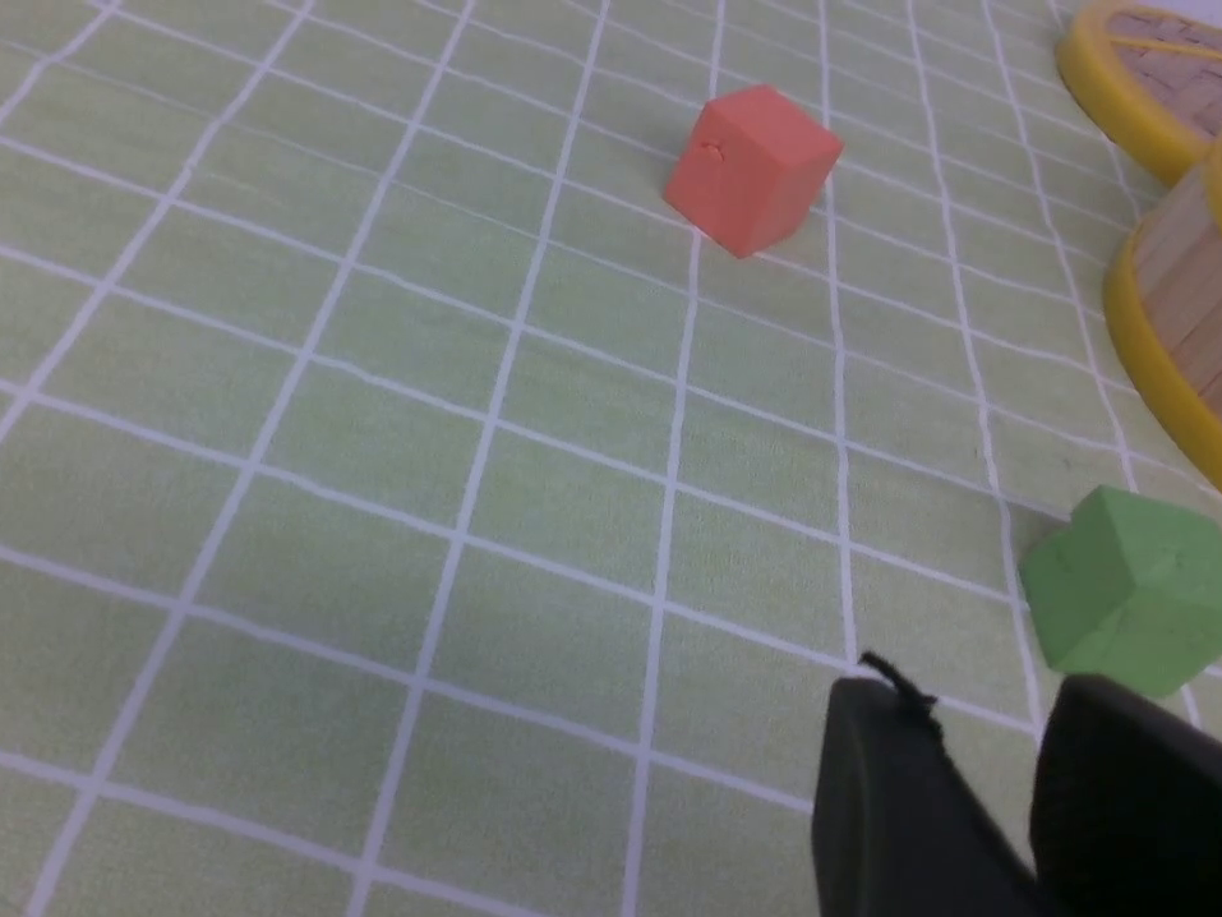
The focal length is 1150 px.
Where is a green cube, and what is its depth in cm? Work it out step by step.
Position in the image: (1137, 593)
Endpoints: (1044, 659), (1218, 527)
Size in pixels = sqrt((1218 - 1044)^2 + (659 - 527)^2) = 218 px
Physical size: about 5.6 cm
Distance = focal length * physical size / size in pixels = 1150 * 5.6 / 218 = 29.5 cm
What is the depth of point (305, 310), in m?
0.304
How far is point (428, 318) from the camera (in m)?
0.318
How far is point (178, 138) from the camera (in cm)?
33.5
